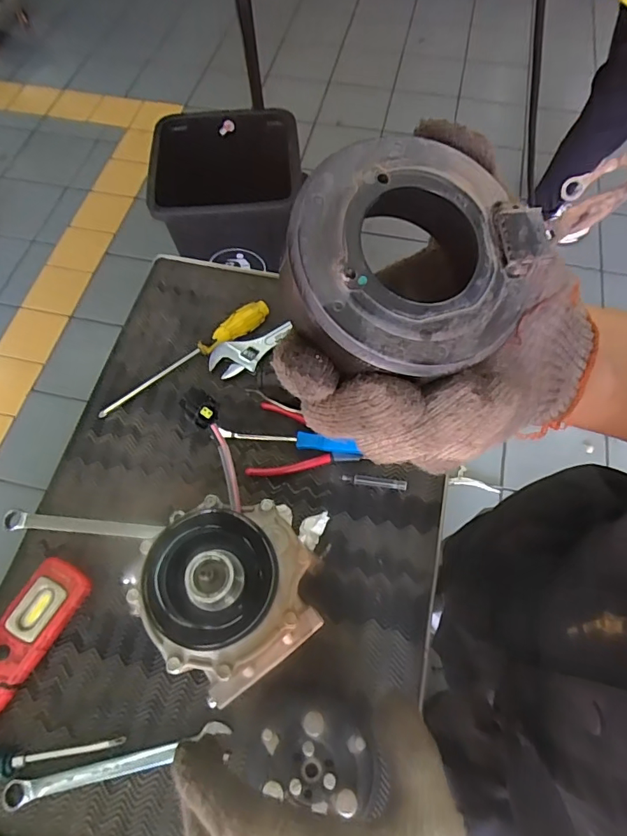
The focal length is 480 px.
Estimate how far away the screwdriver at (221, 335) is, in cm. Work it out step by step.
Edge pixels: (100, 411), (269, 312)
Actual span across the view ≈ 25.2 cm
Span in the image = √((269 − 100)² + (411 − 312)²) = 196 px
Depth = focal length × actual span ÷ span in the image = 480 × 25.2 ÷ 196 = 61.7 cm
